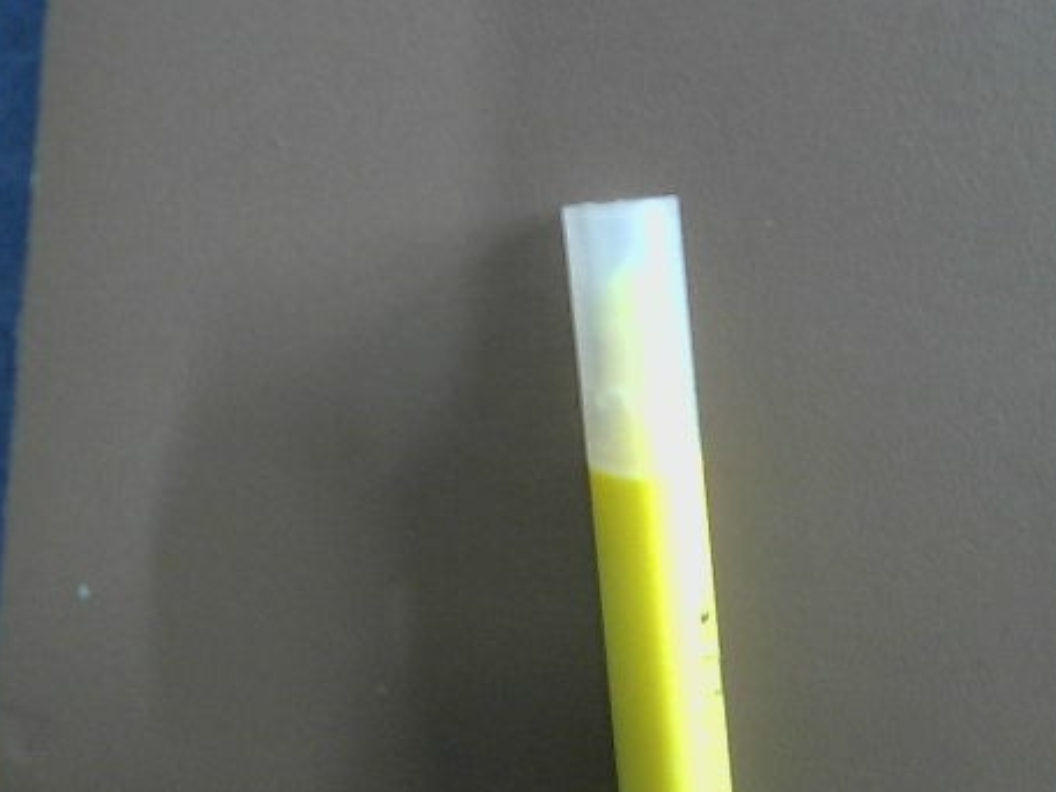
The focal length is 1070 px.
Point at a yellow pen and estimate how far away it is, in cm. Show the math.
Location: (624, 246)
Opposite edges: (595, 513), (705, 503)
Size in the image = sqrt((705 - 595)^2 + (513 - 503)^2) = 110 px
True size: about 1.5 cm
Depth = focal length * true size / size in the image = 1070 * 1.5 / 110 = 14.6 cm
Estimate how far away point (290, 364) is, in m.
0.15
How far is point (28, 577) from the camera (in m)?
0.15
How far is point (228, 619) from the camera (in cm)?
15.5
